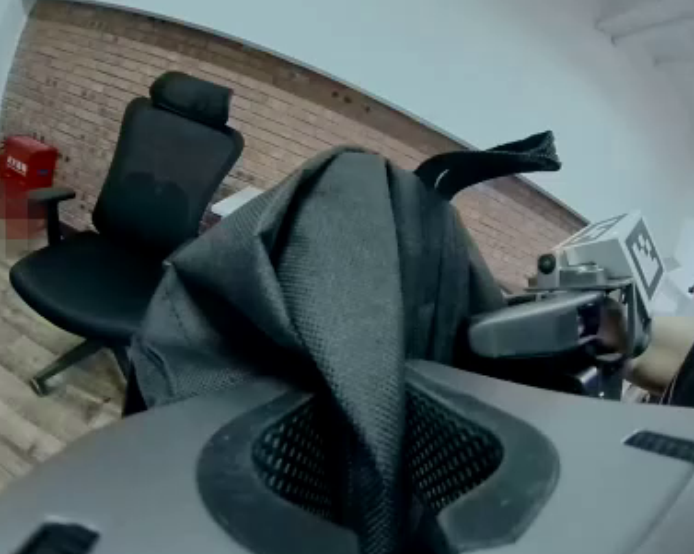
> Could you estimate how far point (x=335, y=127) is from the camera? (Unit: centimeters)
131.6 centimeters
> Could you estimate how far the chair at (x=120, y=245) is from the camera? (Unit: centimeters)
94.9 centimeters
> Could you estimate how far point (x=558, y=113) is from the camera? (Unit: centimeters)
124.4 centimeters
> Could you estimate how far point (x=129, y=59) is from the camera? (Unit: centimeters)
101.8 centimeters
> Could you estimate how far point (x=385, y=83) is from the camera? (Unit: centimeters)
113.1 centimeters
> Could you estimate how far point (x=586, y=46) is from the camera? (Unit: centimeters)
105.6 centimeters
